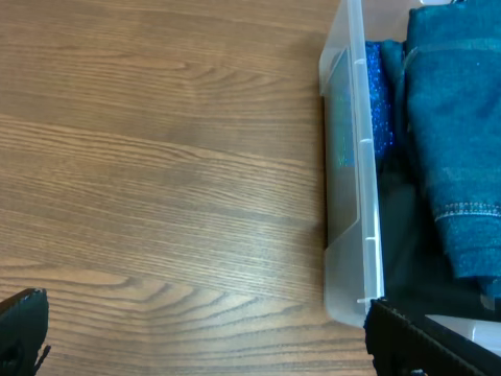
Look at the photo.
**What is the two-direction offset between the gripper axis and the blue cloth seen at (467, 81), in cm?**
Move the gripper 24.4 centimeters to the right and 2.3 centimeters up.

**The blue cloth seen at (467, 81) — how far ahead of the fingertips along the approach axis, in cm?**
26.1 centimeters or so.

